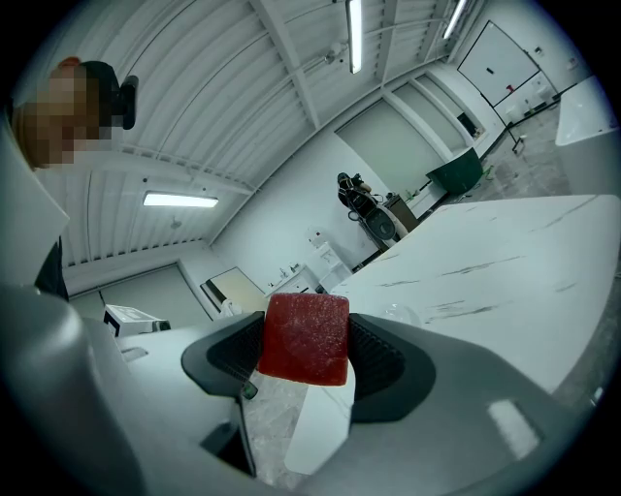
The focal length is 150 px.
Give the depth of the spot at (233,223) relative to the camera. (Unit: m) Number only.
3.49
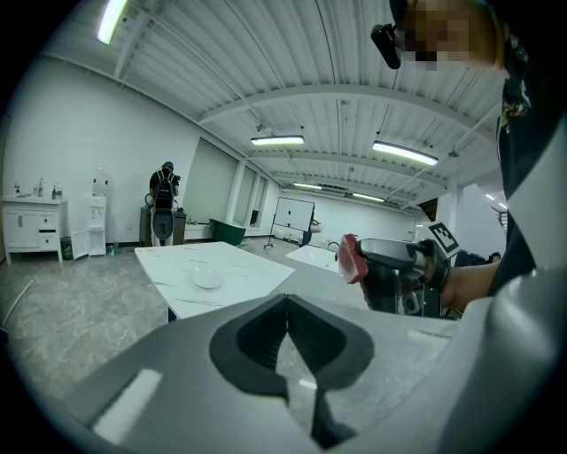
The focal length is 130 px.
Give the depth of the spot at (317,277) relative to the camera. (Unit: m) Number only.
1.76
